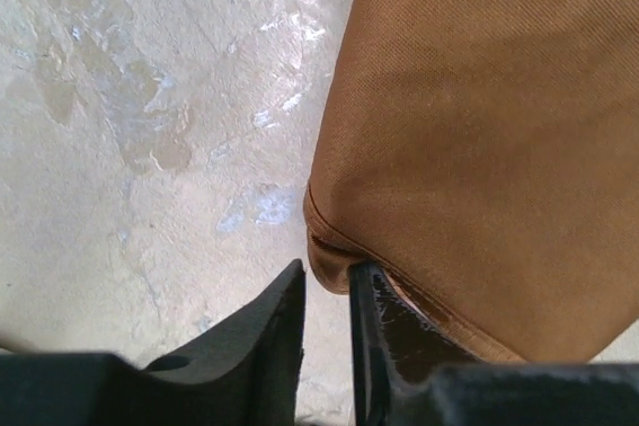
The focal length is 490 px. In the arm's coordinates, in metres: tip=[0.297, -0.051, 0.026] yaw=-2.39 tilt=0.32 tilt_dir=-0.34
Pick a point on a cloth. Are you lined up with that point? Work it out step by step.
Cloth: at (576, 117)
Where the gripper would land: (344, 234)
Offset right in the image ≈ 0.056 m
Offset up in the image ≈ 0.057 m
Image right, in the arm's axes = (cos(yaw), sin(yaw)) = (cos(-2.39), sin(-2.39)) = (-0.731, -0.683)
Image up, in the arm's axes = (-sin(yaw), cos(yaw)) = (0.683, -0.731)
Move = offset right × image right + offset up × image up = 0.056 × (-0.731, -0.683) + 0.057 × (0.683, -0.731) = (-0.002, -0.080) m
Target = tip + move = (0.297, -0.051) + (-0.002, -0.080) = (0.295, -0.131) m
Length of the move = √((-0.002)² + (-0.080)²) = 0.080 m
Lined up (within 0.02 m)? 0.080 ≥ 0.02, so no
